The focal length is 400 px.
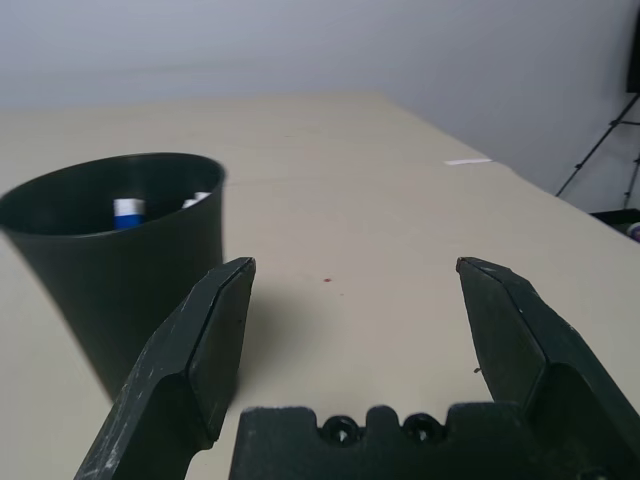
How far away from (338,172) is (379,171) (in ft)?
0.17

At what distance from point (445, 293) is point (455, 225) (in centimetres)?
10.8

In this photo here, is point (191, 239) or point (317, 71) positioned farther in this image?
point (317, 71)

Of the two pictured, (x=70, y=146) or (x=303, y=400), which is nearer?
(x=303, y=400)

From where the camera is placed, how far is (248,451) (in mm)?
58

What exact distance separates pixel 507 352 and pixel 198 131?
687 millimetres

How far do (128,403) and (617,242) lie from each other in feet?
1.27

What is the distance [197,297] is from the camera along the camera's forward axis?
0.10 m

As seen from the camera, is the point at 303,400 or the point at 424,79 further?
the point at 424,79

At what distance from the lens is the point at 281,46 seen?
4.030 feet

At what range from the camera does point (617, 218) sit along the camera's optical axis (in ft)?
6.56

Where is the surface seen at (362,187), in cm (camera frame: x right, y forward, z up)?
(5.2, 44.8, 5.9)

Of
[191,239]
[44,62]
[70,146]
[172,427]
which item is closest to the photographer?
[172,427]

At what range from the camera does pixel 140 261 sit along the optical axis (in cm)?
13.3

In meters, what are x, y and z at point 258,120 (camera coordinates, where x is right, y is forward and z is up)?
(-0.111, 0.755, 0.228)

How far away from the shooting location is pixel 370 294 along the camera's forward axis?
27.7 cm

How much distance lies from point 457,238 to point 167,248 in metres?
0.27

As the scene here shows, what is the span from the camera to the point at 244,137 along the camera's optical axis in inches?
25.64

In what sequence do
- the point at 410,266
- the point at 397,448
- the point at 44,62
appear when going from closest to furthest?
the point at 397,448
the point at 410,266
the point at 44,62

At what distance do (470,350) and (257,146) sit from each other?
1.516 ft

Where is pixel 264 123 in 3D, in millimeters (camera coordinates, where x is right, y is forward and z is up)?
(-96, 728, 215)

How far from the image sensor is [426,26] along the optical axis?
1275 mm

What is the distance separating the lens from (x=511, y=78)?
144.0 cm
